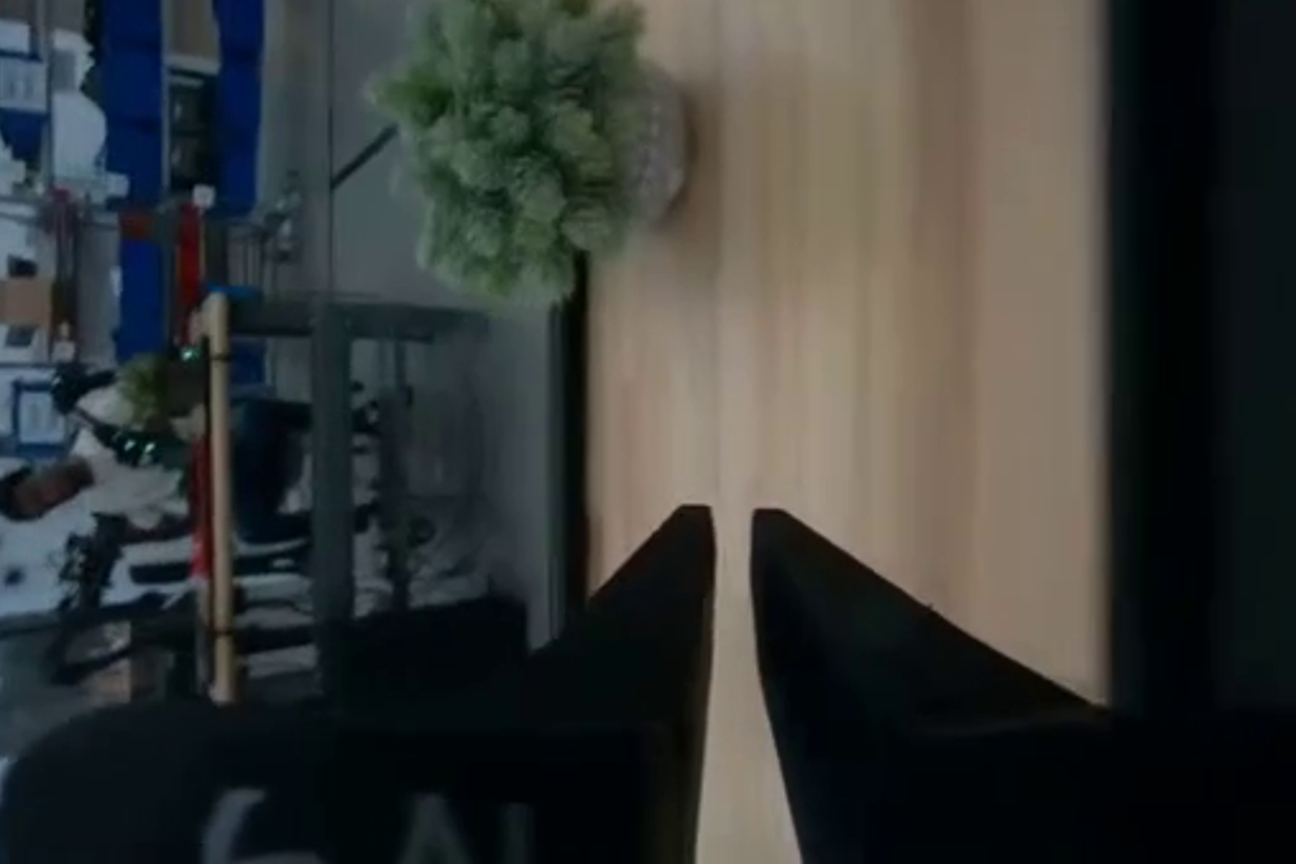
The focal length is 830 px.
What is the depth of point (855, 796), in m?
0.069
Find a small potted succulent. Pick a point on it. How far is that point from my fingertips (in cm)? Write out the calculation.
Where the fingertips would meet: at (744, 556), depth ≈ 11.0 cm
Small potted succulent: at (540, 118), depth ≈ 33.6 cm
Ahead = object depth - fingertip depth = 33.6 - 11.0 = 22.6 cm
Right of the fingertips ≈ -6.2 cm
Down from the fingertips ≈ -13.8 cm
Distance = √(ahead² + right² + down²) = √(22.6² + (-6.2)² + (-13.8)²) = 27.2 cm
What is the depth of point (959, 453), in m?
0.280
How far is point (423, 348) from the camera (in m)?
3.143
